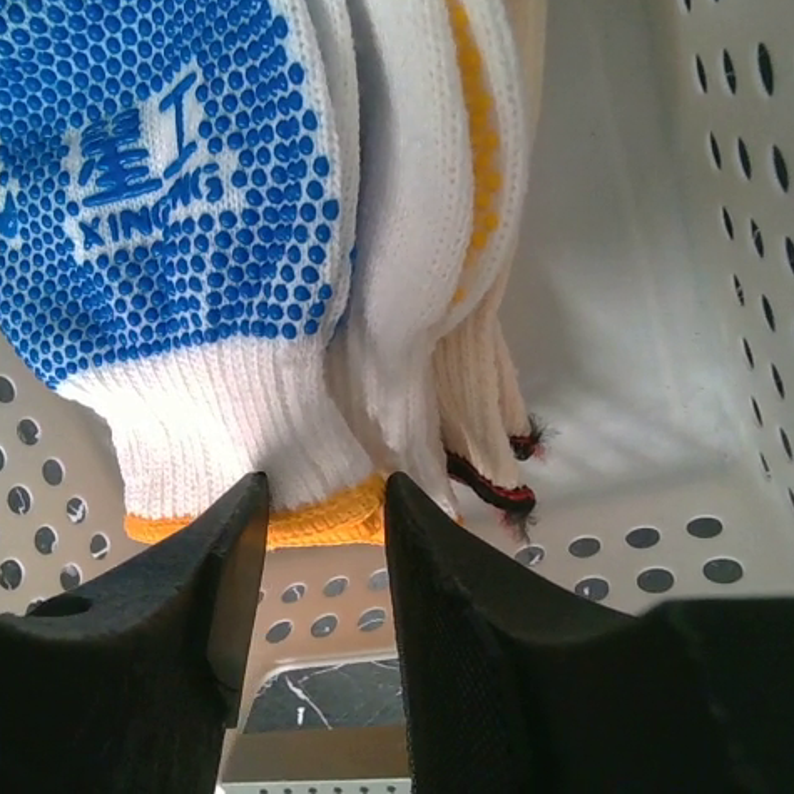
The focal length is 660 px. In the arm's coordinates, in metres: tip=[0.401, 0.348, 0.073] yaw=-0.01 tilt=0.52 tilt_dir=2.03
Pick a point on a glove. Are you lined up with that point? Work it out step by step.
Glove: at (132, 171)
Spot straight below the gripper: (326, 486)
Offset right in the image ≈ -0.043 m
Offset up in the image ≈ 0.068 m
Image right, in the arm's axes = (cos(yaw), sin(yaw)) = (cos(-0.01), sin(-0.01)) = (1.000, -0.010)
Image up, in the arm's axes = (-sin(yaw), cos(yaw)) = (0.010, 1.000)
Move = offset right · image right + offset up · image up = -0.043 · (1.000, -0.010) + 0.068 · (0.010, 1.000) = (-0.042, 0.068) m
Target = tip + move = (0.401, 0.348) + (-0.042, 0.068) = (0.359, 0.416) m
Distance to move = √((-0.042)² + 0.068²) = 0.080 m
Lined up (within 0.02 m)? 0.080 ≥ 0.02, so no
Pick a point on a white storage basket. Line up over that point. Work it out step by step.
White storage basket: at (687, 313)
Spot straight below the gripper: (326, 486)
Offset right in the image ≈ 0.079 m
Offset up in the image ≈ 0.035 m
Image right, in the arm's axes = (cos(yaw), sin(yaw)) = (cos(-0.01), sin(-0.01)) = (1.000, -0.010)
Image up, in the arm's axes = (-sin(yaw), cos(yaw)) = (0.010, 1.000)
Move = offset right · image right + offset up · image up = 0.079 · (1.000, -0.010) + 0.035 · (0.010, 1.000) = (0.079, 0.034) m
Target = tip + move = (0.401, 0.348) + (0.079, 0.034) = (0.480, 0.382) m
Distance to move = √(0.079² + 0.034²) = 0.086 m
Already lined up (within 0.02 m)? 0.086 ≥ 0.02, so no
